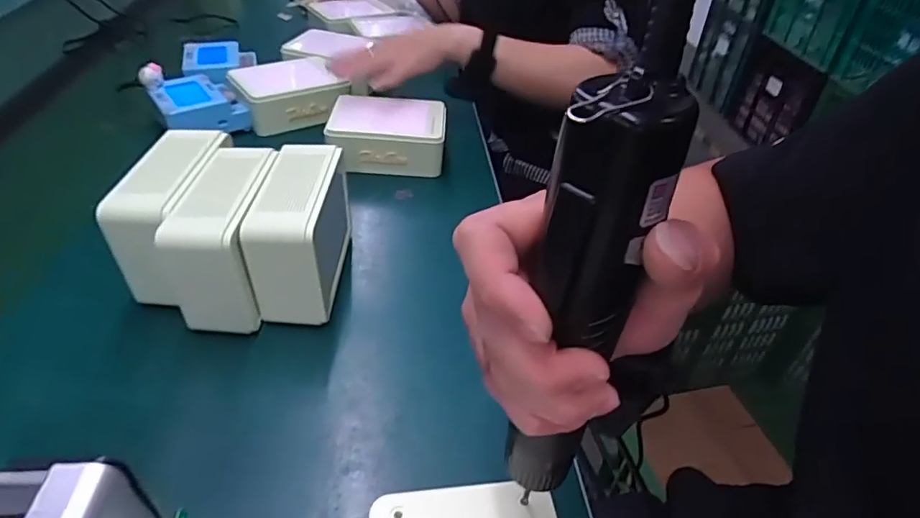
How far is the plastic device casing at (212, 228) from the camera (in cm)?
45.8
